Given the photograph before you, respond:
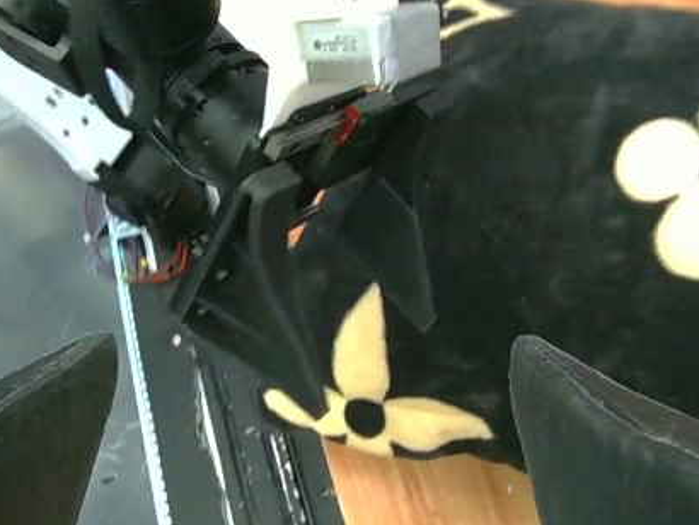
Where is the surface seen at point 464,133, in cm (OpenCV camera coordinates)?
(7.2, -8.1, 41.8)

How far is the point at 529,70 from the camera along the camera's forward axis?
423 millimetres

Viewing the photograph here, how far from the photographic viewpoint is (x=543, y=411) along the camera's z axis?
0.129 meters

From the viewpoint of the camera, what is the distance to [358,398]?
17.85 inches

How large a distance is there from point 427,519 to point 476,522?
0.040 metres

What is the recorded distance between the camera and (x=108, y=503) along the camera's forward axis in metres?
0.597

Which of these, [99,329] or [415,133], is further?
[99,329]

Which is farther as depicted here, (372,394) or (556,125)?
(372,394)

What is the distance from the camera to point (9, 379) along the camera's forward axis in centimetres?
11.1

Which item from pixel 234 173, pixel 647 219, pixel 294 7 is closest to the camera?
pixel 294 7

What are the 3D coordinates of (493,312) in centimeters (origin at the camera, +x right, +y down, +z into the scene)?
(8.4, 2.9, 39.0)

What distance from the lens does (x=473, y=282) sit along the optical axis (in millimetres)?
396

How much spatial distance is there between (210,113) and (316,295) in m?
0.186

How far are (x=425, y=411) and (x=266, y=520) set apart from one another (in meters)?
0.216

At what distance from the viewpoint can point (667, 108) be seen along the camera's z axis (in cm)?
37.4

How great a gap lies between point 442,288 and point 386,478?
0.227m

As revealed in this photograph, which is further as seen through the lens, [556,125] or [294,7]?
[556,125]

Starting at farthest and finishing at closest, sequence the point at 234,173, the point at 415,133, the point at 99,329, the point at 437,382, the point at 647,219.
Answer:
the point at 99,329, the point at 437,382, the point at 647,219, the point at 415,133, the point at 234,173

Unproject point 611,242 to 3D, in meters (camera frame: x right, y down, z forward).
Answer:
(0.141, -0.011, 0.360)

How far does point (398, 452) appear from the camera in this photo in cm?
45.4

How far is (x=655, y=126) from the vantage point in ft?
1.218

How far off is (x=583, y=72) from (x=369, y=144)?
0.579 feet

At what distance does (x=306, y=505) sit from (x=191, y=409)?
0.141 m
